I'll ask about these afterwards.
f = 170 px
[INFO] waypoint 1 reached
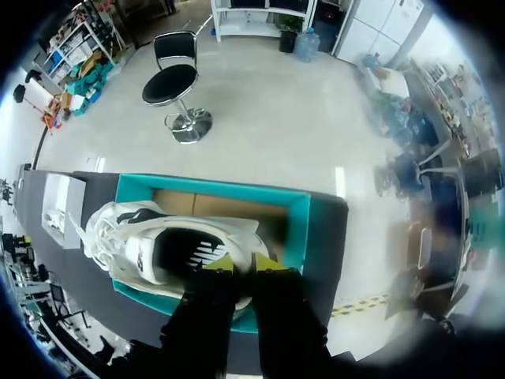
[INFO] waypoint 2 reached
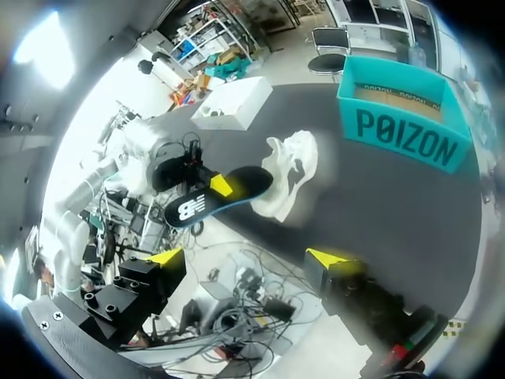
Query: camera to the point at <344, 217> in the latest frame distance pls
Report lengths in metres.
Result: around 0.36 meters
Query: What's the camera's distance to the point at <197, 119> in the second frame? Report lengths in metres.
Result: around 0.81 meters
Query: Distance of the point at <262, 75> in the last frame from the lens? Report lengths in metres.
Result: around 2.46 meters
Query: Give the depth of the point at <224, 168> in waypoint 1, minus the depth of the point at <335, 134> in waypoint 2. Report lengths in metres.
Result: 0.82 meters
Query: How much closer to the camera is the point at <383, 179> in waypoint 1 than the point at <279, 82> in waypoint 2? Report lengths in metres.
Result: 0.93 meters
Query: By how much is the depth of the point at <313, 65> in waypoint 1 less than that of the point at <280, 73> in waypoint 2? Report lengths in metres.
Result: 0.72 meters
